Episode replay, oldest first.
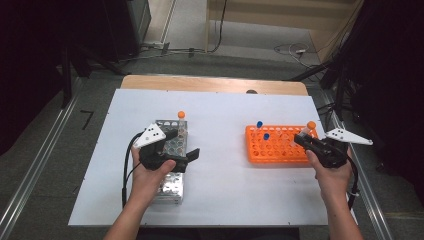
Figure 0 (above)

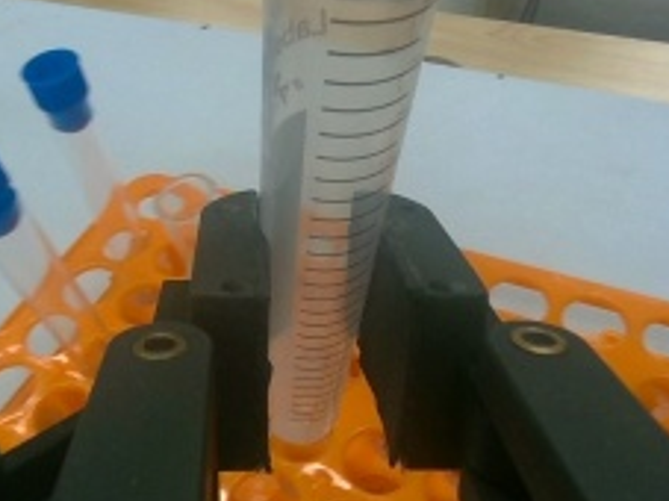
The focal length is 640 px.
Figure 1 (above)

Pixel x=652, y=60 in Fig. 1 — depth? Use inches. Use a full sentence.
From where the picture was taken, pixel x=652, y=60 in Fig. 1 is about 16.8 inches away.
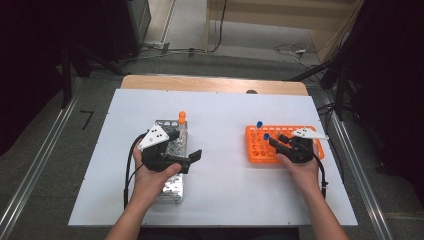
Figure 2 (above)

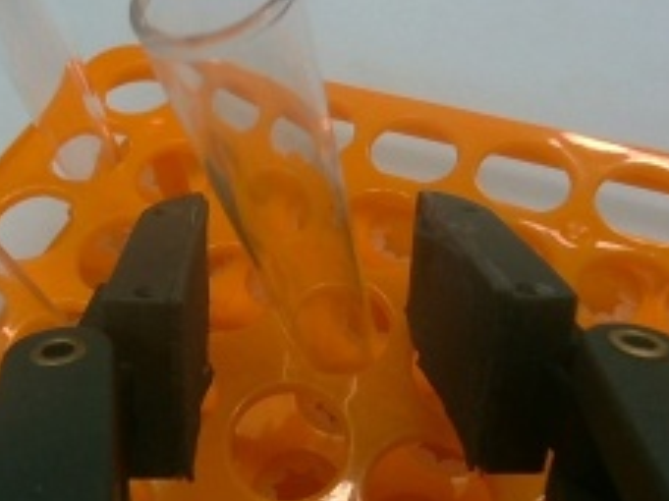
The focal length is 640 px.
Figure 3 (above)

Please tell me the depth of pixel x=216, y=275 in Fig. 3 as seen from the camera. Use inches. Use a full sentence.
From the lens, pixel x=216, y=275 in Fig. 3 is about 4.7 inches away.
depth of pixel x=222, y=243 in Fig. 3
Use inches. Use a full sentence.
From the look of it, pixel x=222, y=243 in Fig. 3 is 4.7 inches from the camera.
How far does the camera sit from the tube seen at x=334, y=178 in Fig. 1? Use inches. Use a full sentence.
From where the picture was taken, the tube seen at x=334, y=178 in Fig. 1 is about 2.7 inches away.
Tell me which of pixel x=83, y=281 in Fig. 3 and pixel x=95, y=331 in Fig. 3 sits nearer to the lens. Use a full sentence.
Between pixel x=83, y=281 in Fig. 3 and pixel x=95, y=331 in Fig. 3, the one that comes first in depth is pixel x=95, y=331 in Fig. 3.
